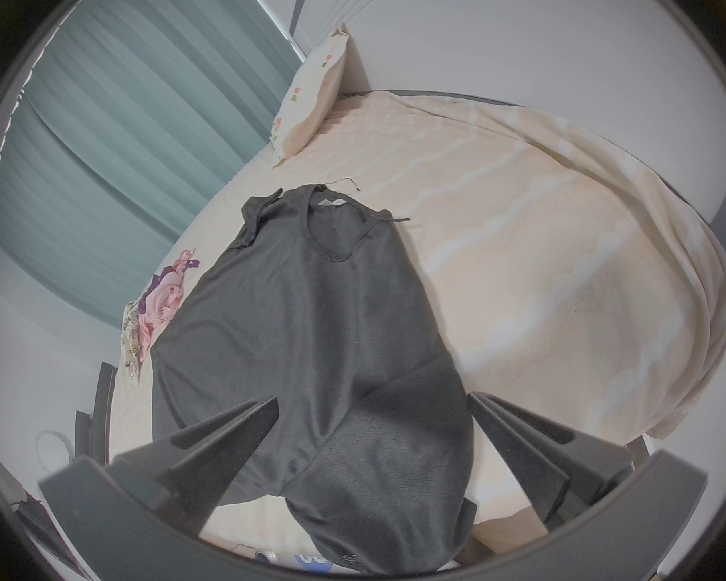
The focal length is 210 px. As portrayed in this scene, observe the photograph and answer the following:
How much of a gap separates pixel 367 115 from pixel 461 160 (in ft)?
1.213

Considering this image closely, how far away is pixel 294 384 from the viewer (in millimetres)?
166

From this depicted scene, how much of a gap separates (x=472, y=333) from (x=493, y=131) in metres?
0.265

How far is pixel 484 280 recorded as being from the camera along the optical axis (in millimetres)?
133

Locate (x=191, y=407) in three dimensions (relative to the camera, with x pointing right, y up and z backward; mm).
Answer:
(-259, -173, -231)

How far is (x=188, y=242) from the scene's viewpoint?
0.768 metres

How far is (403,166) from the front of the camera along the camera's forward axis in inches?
9.98

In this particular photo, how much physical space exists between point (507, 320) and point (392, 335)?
0.075m

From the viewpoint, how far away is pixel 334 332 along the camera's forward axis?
6.66 inches

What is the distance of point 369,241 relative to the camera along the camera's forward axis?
0.181m

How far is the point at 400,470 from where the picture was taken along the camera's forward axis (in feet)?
0.294

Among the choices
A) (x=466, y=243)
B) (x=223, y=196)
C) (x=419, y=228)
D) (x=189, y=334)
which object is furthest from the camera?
(x=223, y=196)

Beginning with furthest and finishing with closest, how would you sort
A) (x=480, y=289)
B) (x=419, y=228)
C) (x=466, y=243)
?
(x=419, y=228) → (x=466, y=243) → (x=480, y=289)

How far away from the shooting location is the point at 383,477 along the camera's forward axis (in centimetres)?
9.1

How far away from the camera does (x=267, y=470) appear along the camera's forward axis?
0.427ft

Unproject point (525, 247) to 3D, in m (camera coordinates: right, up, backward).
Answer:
(0.120, 0.032, -0.128)

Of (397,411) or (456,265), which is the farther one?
(456,265)

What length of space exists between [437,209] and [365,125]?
36.7 cm

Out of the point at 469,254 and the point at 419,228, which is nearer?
the point at 469,254

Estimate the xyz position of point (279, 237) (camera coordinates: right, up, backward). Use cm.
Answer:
(-12.2, 7.7, -28.9)

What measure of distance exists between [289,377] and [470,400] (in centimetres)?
14.8

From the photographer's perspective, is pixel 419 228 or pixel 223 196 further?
pixel 223 196

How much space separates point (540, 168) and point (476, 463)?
254 millimetres
